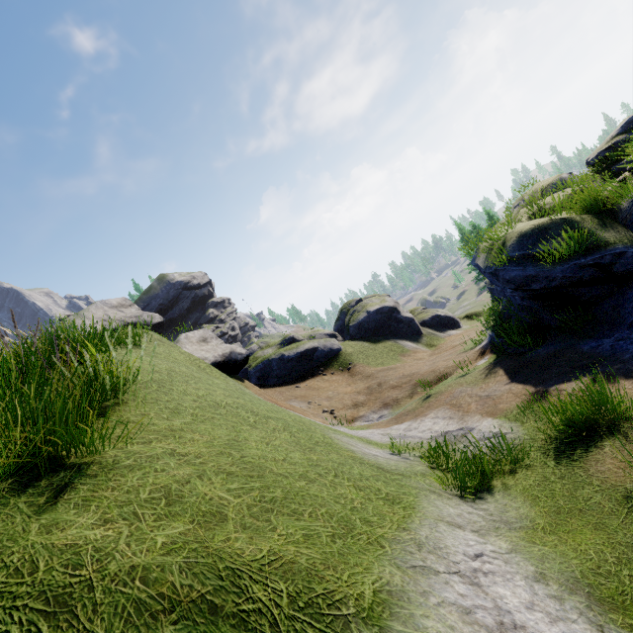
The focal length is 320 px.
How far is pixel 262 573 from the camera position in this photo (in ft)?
7.32

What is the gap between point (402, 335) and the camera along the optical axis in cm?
2573

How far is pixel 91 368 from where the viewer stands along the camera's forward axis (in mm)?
3961

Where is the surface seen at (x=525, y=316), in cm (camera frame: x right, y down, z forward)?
(671, 2, 1016)

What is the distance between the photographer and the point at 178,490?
2.76 meters

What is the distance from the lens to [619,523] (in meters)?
3.64

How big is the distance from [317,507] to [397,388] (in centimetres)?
1350

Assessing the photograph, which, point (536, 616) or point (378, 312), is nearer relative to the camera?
point (536, 616)

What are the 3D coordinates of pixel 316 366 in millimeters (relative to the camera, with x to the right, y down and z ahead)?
(34, 3415, 21641)

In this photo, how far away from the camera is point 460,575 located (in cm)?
288

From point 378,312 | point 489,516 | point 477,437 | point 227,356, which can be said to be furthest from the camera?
point 378,312

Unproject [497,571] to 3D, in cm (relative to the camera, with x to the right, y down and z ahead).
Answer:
(175, 246, 306)

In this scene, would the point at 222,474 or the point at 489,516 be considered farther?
the point at 489,516

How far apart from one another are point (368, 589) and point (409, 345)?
23183mm

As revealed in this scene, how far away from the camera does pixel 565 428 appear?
5258mm

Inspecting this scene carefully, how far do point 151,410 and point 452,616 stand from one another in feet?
12.8

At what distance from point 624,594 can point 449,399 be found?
6.52 m

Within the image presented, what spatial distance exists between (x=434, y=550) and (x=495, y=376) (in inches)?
284

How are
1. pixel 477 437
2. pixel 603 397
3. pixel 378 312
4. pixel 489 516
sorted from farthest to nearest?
pixel 378 312 → pixel 477 437 → pixel 603 397 → pixel 489 516

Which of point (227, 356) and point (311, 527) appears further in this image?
point (227, 356)

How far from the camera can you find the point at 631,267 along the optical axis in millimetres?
7246

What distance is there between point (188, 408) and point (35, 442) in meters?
2.01

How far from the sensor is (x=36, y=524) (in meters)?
2.22
